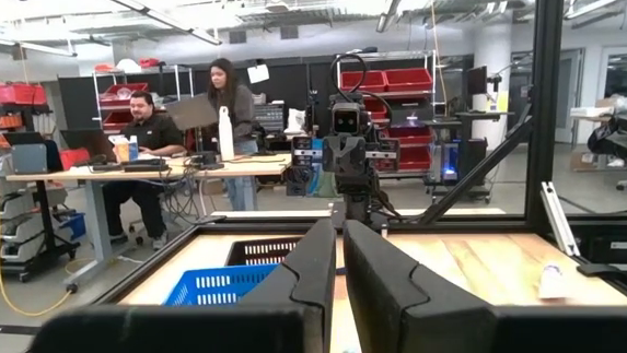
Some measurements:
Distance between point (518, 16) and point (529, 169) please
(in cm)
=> 448 centimetres.
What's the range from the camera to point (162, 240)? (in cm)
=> 300 centimetres.
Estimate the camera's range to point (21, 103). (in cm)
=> 248 centimetres.
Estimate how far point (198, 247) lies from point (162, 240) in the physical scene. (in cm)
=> 254 centimetres.
